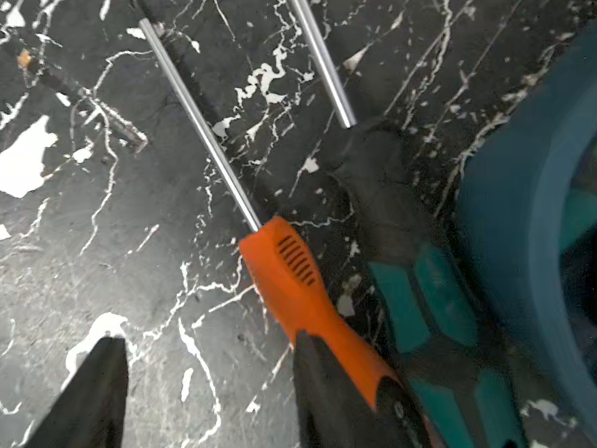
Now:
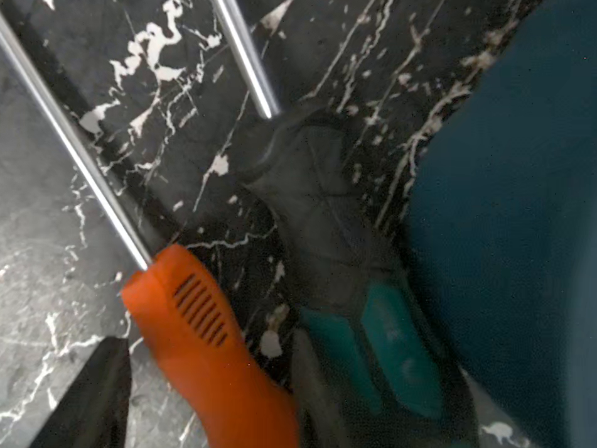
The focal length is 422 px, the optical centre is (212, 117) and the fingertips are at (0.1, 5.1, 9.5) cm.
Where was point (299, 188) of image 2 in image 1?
[369, 175]
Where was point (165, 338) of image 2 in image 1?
[268, 280]
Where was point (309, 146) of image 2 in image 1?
[376, 144]
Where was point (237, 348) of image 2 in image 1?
[321, 292]
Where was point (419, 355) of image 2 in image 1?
[459, 300]
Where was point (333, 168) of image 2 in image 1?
[394, 163]
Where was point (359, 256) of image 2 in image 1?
[413, 224]
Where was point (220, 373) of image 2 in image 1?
[309, 306]
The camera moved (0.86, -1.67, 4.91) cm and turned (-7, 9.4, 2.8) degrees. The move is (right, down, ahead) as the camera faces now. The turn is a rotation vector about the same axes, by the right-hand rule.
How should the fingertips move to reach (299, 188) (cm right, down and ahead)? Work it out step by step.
Match in image 1: (369, 175)
Lens distortion: small
Without the rotation = (369, 175) rotated by (7, -9.4, -2.8) degrees = (294, 116)
Disparity in y = 116 - 188 = -72 px
Pixels from centre = 116 - 117 = -1 px
Depth = (focal length * move down - pixels from centre * move ahead) / disparity = (422 * (-1.67) - (-1) * 4.91) / (-72) = (-704.74 - (-4.91)) / (-72) = -699.83 / (-72) = 9.7 cm
Right of the camera = (x - centre x) * depth / focal length = (299 - 212) * 9.7 / 422 = 2.0 cm
Down from the camera = (y - centre y) * depth / focal length = (188 - 117) * 9.7 / 422 = 1.6 cm
Offset = (right, down, depth) - fingertips = (2.0, 1.6, 9.7) - (0.1, 5.1, 9.5) = (1.9, -3.5, 0.2) cm
Would closing now pinch that exact spot? no
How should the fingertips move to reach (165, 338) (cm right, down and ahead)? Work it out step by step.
Match in image 1: (268, 280)
Lens distortion: small
Without the rotation = (268, 280) rotated by (7, -9.4, -2.8) degrees = (204, 221)
Disparity in y = 221 - 338 = -117 px
Pixels from centre = 221 - 117 = 104 px
Depth = (focal length * move down - pixels from centre * move ahead) / disparity = (422 * (-1.67) - 104 * 4.91) / (-117) = (-704.74 - 510.64) / (-117) = -1215.38 / (-117) = 10.4 cm
Right of the camera ≈ -1.1 cm
Down from the camera ≈ 5.1 cm
Offset = (right, down, depth) - fingertips = (-1.1, 5.1, 10.4) - (0.1, 5.1, 9.5) = (-1.2, 0.0, 0.9) cm
Would closing now pinch that exact spot? maybe
